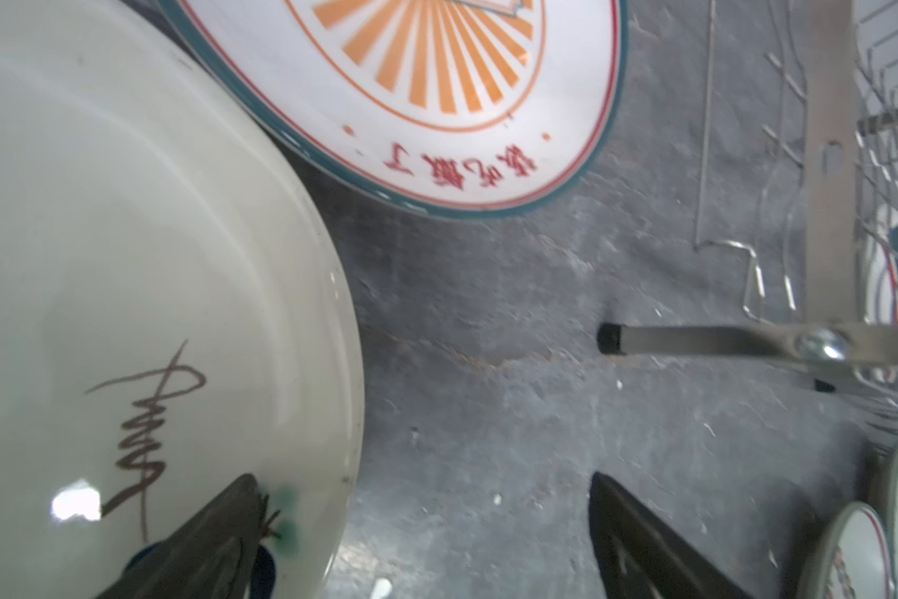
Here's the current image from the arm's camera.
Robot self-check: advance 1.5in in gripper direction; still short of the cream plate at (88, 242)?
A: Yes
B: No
B
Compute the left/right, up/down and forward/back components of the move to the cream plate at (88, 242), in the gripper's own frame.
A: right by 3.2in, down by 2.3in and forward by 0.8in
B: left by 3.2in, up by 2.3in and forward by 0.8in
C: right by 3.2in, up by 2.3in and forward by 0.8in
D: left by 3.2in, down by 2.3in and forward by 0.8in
B
